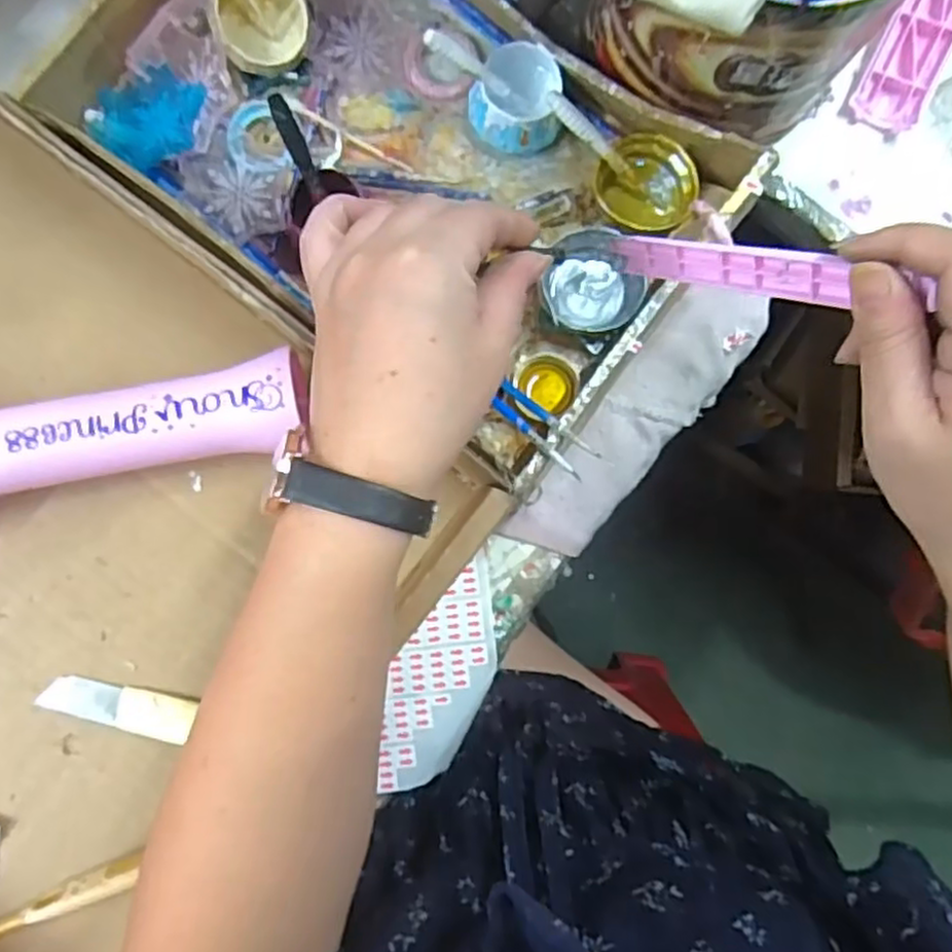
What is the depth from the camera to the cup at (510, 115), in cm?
36.6
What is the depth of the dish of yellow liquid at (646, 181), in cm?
36.9
